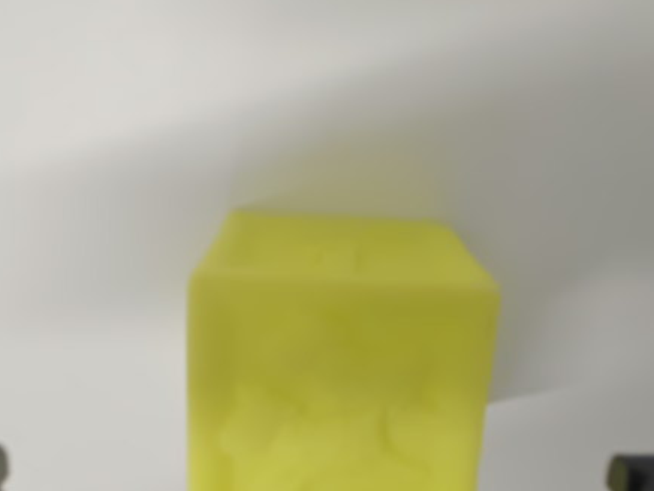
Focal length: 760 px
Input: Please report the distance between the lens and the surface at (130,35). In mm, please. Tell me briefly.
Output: The distance between the lens and the surface at (130,35) is 172mm.
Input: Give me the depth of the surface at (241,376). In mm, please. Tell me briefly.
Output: The camera sees the surface at (241,376) at a depth of 135mm.
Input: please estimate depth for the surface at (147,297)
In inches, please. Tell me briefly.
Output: The distance between the lens and the surface at (147,297) is 7.4in.
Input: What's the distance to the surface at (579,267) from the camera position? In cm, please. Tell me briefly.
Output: Seen from the camera, the surface at (579,267) lies at a depth of 18.7cm.
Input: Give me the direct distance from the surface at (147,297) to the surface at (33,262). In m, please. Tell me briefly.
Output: Taking depth into account, the surface at (147,297) and the surface at (33,262) are 0.029m apart.
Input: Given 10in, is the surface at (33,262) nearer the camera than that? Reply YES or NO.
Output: YES
